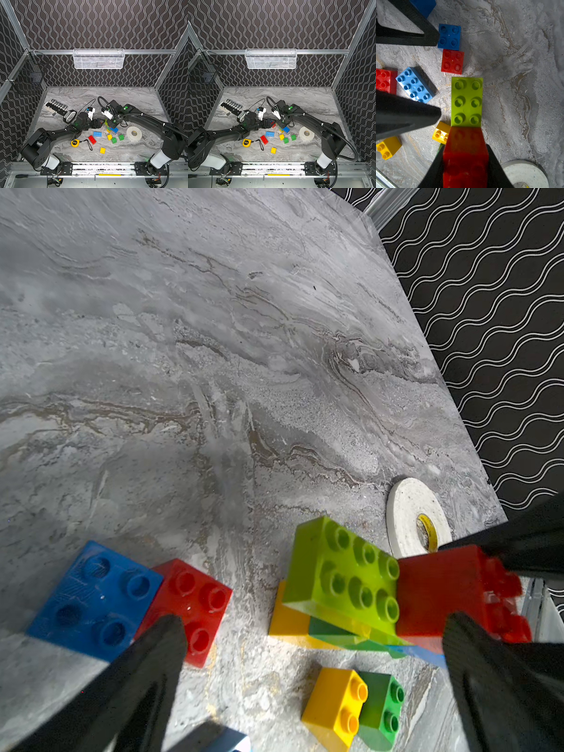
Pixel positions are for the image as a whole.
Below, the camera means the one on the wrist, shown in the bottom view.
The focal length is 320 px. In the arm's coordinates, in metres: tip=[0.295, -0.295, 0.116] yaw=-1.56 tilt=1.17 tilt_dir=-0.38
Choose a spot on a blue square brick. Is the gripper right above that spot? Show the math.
Blue square brick: pixel (95, 601)
Going straight down, the gripper lands at: (217, 642)
Gap right in the picture ~ -0.050 m
Gap up in the picture ~ 0.012 m
Picture right, in the arm's axes = (cos(yaw), sin(yaw)) = (cos(-1.56), sin(-1.56)) = (0.011, -1.000)
Picture up, in the arm's axes = (-sin(yaw), cos(yaw)) = (1.000, 0.011)
Move = gap right * picture right + gap up * picture up = -0.050 * (0.011, -1.000) + 0.012 * (1.000, 0.011) = (0.011, 0.050) m
Goal = tip + move = (0.295, -0.295) + (0.011, 0.050) = (0.306, -0.245) m
Length of the move = sqrt(0.011**2 + 0.050**2) = 0.051 m
Lined up (within 0.02 m)? 0.051 >= 0.02, so no
